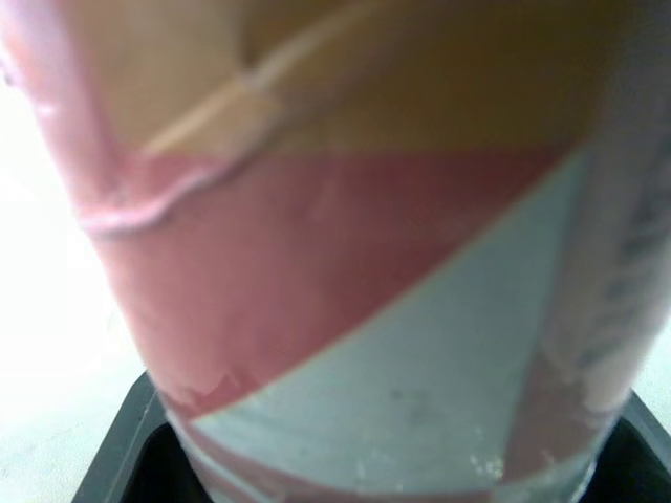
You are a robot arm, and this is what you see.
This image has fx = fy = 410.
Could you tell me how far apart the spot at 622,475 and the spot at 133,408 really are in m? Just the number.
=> 0.080
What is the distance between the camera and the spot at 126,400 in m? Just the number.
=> 0.067
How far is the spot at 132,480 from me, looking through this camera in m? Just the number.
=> 0.059
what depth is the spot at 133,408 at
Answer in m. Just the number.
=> 0.066
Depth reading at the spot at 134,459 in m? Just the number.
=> 0.060
